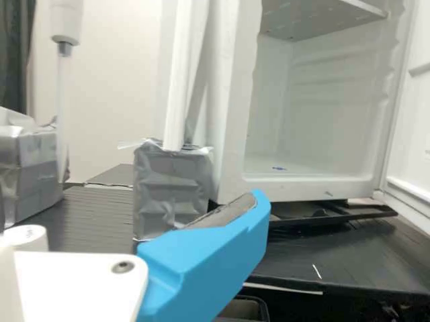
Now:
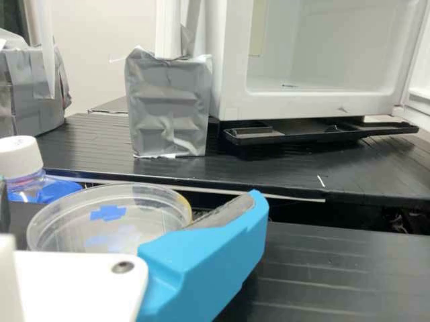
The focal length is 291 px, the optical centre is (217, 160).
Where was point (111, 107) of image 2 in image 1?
[107, 179]
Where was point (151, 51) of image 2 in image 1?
[158, 143]
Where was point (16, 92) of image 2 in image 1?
[23, 173]
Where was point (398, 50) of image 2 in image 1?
[373, 142]
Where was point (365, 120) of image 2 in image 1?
[348, 202]
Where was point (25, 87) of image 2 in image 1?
[32, 168]
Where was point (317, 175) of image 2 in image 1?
[312, 264]
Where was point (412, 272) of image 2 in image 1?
out of view
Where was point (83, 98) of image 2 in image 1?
[73, 163]
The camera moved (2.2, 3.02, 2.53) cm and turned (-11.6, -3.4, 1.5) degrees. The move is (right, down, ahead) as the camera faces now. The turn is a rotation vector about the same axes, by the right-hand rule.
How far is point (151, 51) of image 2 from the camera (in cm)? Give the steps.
In image 1: (158, 143)
Lens distortion: small
Corrected for the turn = (158, 143) rotated by (11.6, 3.4, -1.5) degrees = (173, 84)
Parallax in y = 84 - 51 = 33 px
Pixels from centre = 84 - 160 = -76 px
Depth = (focal length * move down - pixels from centre * move ahead) / parallax = (291 * 3.02 - (-76) * 2.53) / 33 = (878.82 - (-192.28)) / 33 = 1071.1 / 33 = 32.5 cm
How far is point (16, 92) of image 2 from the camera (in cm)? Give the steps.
In image 1: (23, 173)
Lens distortion: small
Corrected for the turn = (23, 173) rotated by (11.6, 3.4, -1.5) degrees = (45, 119)
Parallax in x = 45 - 16 = 29 px
Pixels from centre = 45 - 217 = -172 px
Depth = (focal length * move right - pixels from centre * move ahead) / parallax = (291 * 2.2 - (-172) * 2.53) / 29 = (640.2 - (-435.16)) / 29 = 1075.36 / 29 = 37.1 cm
